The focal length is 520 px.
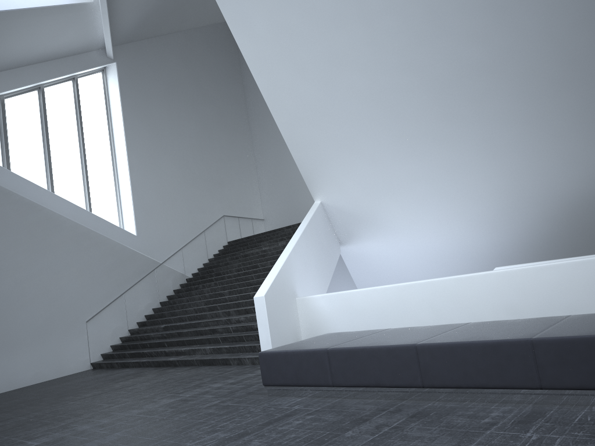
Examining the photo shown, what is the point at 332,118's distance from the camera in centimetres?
1199

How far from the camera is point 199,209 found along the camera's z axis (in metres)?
19.7

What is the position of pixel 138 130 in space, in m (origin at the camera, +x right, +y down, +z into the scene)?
(-5.40, -3.14, 17.43)

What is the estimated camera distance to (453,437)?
156 inches

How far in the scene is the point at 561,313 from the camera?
307 inches

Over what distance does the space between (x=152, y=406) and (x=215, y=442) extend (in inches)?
105

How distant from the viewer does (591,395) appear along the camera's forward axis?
4214mm

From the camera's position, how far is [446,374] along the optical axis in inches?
197

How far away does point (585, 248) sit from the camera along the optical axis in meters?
11.7

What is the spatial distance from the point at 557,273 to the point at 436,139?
4.21 metres

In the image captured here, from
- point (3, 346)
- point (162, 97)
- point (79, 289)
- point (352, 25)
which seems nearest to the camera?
point (352, 25)

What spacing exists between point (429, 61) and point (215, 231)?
12.8 meters

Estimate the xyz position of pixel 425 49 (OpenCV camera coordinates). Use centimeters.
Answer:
(231, -314, 929)

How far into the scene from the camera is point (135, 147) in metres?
17.1

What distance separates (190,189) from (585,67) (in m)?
14.3

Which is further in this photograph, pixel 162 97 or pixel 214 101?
pixel 214 101

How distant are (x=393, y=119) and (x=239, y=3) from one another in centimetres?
398

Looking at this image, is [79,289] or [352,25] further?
[79,289]

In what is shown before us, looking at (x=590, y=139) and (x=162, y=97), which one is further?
(x=162, y=97)

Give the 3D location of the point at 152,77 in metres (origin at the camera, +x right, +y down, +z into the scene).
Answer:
(-5.26, -5.28, 18.71)

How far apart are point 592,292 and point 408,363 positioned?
391cm

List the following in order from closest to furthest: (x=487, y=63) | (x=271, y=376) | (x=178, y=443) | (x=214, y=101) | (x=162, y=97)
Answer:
(x=178, y=443) < (x=271, y=376) < (x=487, y=63) < (x=162, y=97) < (x=214, y=101)

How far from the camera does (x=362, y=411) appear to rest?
5.16m
